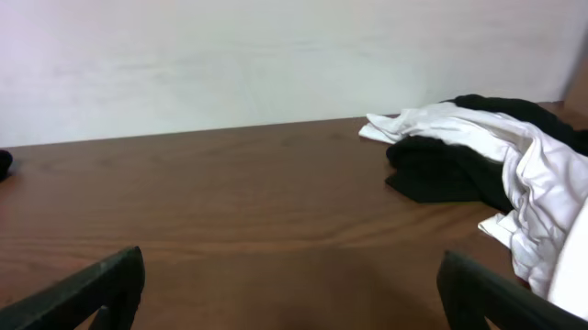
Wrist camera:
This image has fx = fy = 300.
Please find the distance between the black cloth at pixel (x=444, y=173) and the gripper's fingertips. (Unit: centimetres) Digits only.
35.3

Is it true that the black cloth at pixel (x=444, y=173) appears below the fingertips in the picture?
no

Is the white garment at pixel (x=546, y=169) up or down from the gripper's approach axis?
down

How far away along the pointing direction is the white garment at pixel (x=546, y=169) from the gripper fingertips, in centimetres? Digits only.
20.8

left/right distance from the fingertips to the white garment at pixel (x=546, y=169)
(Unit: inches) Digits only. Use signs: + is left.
-10.4

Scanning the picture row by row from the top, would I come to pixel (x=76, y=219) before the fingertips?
yes

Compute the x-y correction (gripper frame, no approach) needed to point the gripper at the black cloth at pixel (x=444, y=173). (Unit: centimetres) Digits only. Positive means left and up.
[-19.7, -10.1]

